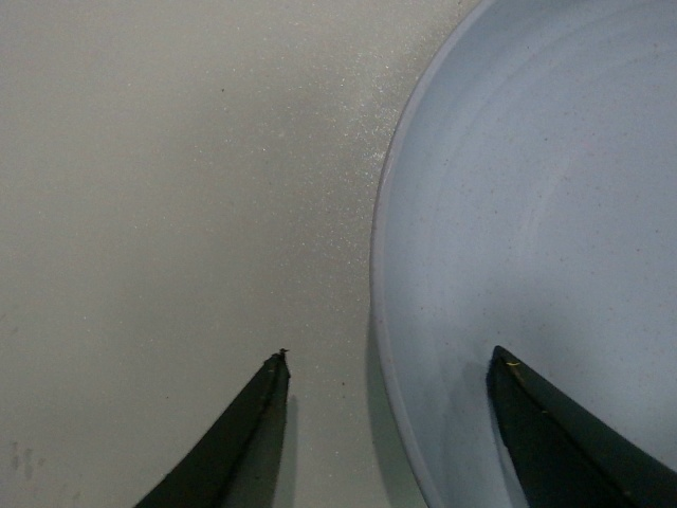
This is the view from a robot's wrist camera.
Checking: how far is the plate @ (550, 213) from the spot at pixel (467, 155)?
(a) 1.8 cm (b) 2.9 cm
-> b
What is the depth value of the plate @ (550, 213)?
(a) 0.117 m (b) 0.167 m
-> a
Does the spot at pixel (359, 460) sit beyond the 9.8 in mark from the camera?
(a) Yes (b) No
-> b
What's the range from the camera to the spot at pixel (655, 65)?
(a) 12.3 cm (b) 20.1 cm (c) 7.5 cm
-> a
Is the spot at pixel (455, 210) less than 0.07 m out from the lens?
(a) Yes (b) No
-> b
